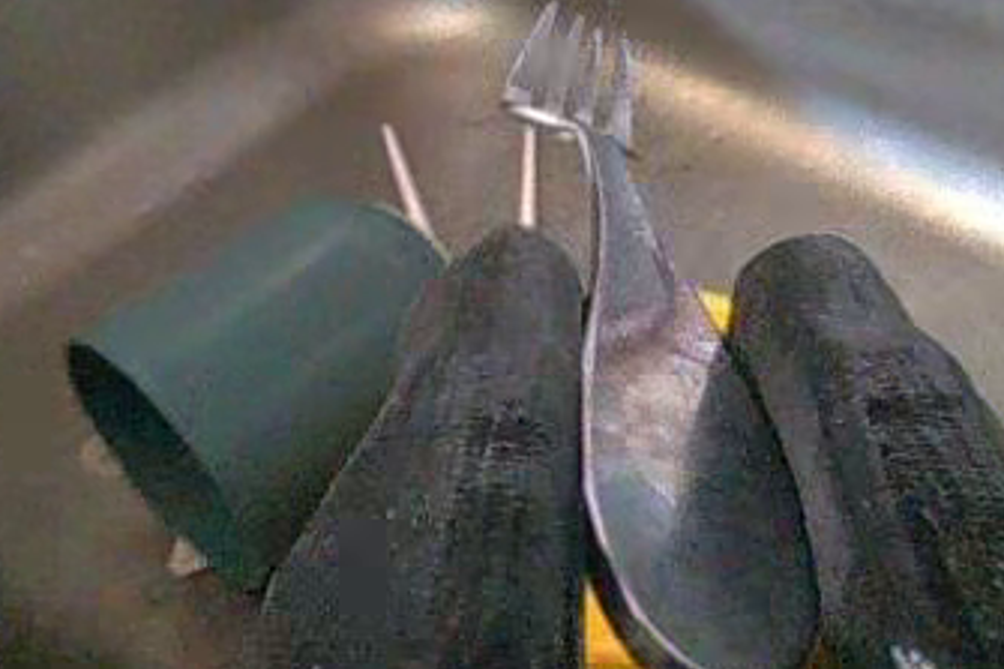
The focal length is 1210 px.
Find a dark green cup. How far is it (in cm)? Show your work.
Location: (235, 382)
Edge pixels: (144, 493), (360, 205)
Span in pixels = √((360 − 144)² + (493 − 205)²) = 360 px
Real span ≈ 9.9 cm
Distance = focal length × real span ÷ span in pixels = 1210 × 9.9 ÷ 360 = 33.3 cm
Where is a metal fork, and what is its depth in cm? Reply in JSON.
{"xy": [702, 559], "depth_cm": 7.5}
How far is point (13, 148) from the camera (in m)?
0.415
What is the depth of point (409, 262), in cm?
34.0
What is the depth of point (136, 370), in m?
0.297
